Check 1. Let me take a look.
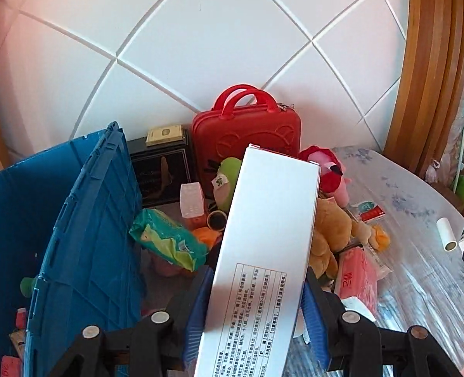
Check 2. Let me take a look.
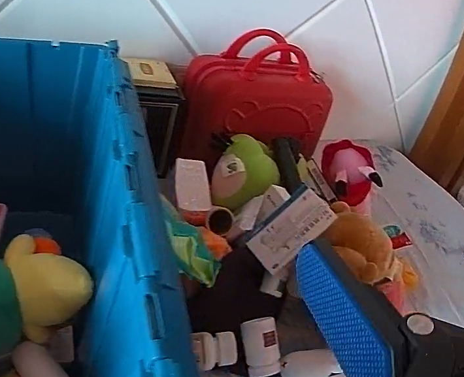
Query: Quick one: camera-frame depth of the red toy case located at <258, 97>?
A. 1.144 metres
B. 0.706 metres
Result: B
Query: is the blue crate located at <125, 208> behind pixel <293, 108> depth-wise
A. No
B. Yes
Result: A
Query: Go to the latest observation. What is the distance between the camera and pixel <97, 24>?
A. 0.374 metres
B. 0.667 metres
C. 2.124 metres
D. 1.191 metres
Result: B
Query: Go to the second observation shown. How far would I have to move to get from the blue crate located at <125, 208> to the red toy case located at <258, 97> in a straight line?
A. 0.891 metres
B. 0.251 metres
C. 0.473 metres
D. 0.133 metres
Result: C
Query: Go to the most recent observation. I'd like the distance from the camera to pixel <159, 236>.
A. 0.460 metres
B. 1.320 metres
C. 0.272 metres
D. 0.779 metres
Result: C
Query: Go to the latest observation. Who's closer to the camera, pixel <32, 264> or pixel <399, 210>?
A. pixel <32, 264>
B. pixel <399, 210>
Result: A
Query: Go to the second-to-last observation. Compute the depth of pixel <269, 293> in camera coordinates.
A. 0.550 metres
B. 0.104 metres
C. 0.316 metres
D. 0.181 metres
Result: B
